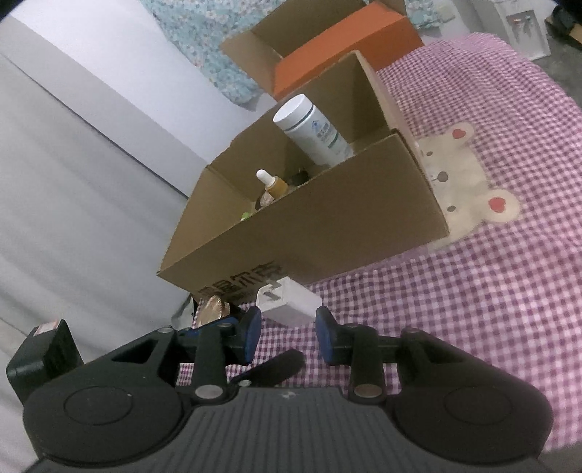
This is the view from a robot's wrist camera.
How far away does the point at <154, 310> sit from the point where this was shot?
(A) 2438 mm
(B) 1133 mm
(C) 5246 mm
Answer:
B
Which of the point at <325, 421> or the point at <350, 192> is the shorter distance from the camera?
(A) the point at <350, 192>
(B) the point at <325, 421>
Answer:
B
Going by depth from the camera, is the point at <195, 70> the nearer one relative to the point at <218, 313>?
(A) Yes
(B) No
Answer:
B
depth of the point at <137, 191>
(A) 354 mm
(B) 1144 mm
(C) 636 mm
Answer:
B
